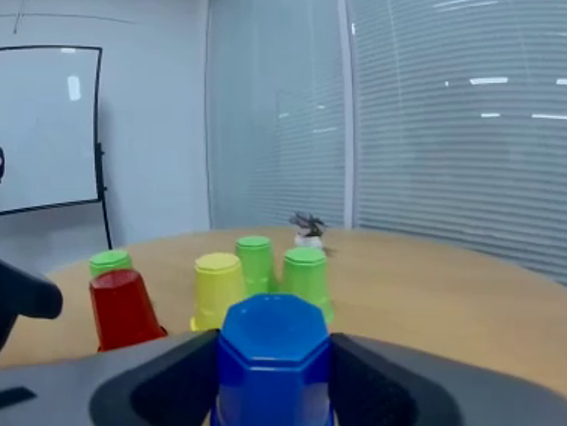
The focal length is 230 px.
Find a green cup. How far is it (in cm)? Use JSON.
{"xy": [306, 264], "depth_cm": 23.4}
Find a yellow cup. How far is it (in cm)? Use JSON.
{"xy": [218, 268], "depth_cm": 21.6}
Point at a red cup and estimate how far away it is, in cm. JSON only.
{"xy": [125, 316], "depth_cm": 16.6}
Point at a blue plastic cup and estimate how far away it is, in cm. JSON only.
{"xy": [271, 416], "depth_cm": 7.3}
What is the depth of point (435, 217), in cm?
58.6
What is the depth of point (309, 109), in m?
0.858
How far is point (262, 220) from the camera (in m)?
1.167
